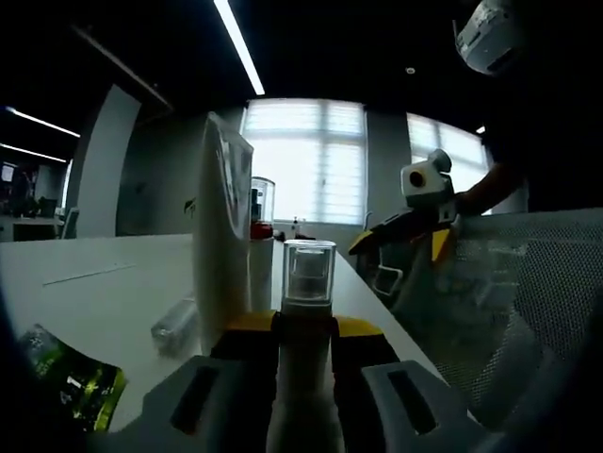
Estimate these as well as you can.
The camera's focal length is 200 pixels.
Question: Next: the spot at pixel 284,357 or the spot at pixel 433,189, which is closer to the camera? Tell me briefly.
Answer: Should be the spot at pixel 284,357.

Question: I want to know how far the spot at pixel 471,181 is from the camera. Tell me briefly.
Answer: That's 2.34 meters.

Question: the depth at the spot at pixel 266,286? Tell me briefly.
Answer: Looks like 0.16 meters.

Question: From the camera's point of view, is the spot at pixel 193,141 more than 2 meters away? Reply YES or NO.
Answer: YES.

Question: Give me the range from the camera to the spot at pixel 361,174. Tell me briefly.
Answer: The spot at pixel 361,174 sits about 2.44 meters away.

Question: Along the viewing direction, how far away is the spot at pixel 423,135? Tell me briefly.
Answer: 2.37 meters from the camera.

